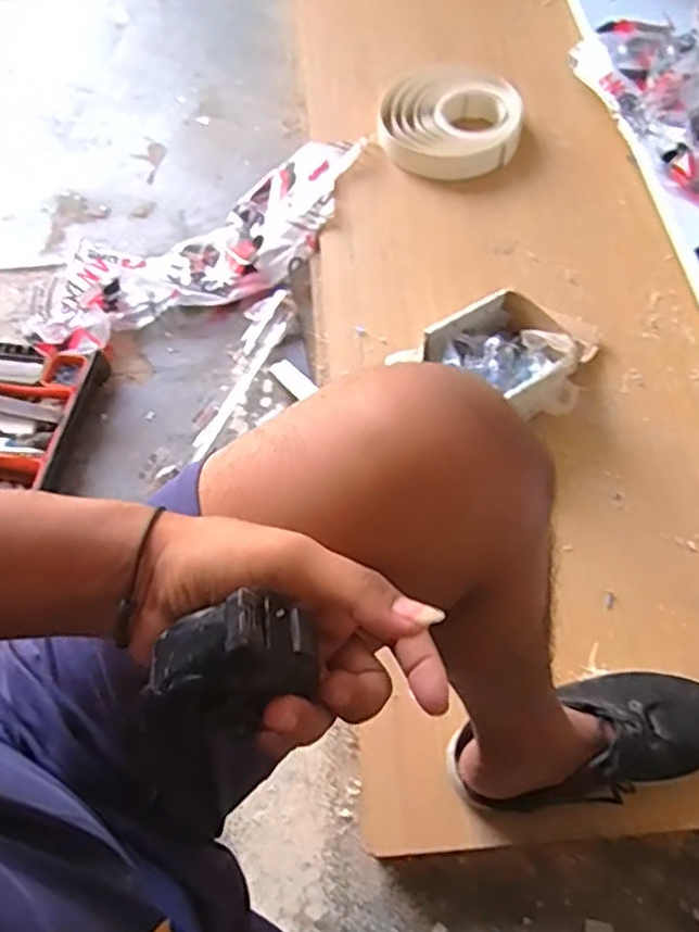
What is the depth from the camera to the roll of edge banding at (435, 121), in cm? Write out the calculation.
Edge pixels: (376, 125), (523, 124)
True span across the line of sight ≈ 22.6 cm
Span in pixels = √((523 − 376)² + (125 − 124)²) = 147 px
Focal length ≈ 700 px
Depth = focal length × true span ÷ span in pixels = 700 × 22.6 ÷ 147 = 107.6 cm
